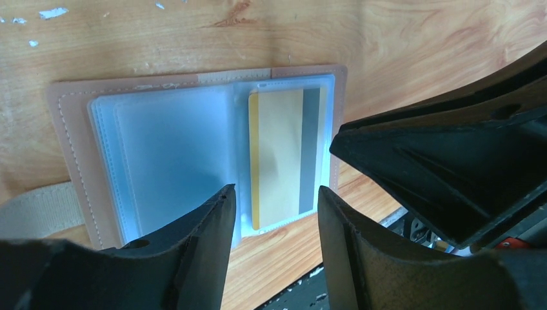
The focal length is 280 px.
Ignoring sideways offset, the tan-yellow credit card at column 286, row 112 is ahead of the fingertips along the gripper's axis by 0.042 metres.
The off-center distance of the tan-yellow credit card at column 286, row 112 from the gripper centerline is 0.006 metres right.
